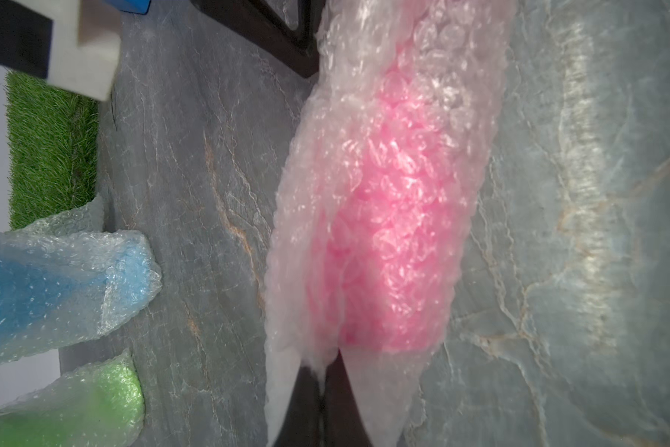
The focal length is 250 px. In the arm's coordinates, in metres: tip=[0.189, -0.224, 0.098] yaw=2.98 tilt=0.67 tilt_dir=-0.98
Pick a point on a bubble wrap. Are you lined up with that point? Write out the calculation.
Bubble wrap: at (88, 410)
Going straight down, the gripper lands at: (377, 299)
Gap right in the image: about -0.293 m
Gap up in the image: about -0.135 m
Image right, in the arm's axes = (cos(yaw), sin(yaw)) = (cos(2.98), sin(2.98)) = (-0.987, 0.161)
Image up, in the arm's axes = (-sin(yaw), cos(yaw)) = (-0.161, -0.987)
Move = gap right * image right + gap up * image up = -0.293 * (-0.987, 0.161) + (-0.135) * (-0.161, -0.987) = (0.311, 0.086) m
Target = tip + move = (0.189, -0.224) + (0.311, 0.086) = (0.500, -0.138) m
Length of the move = sqrt(0.311^2 + 0.086^2) = 0.323 m
Lined up (within 0.02 m)? 0.323 >= 0.02, so no
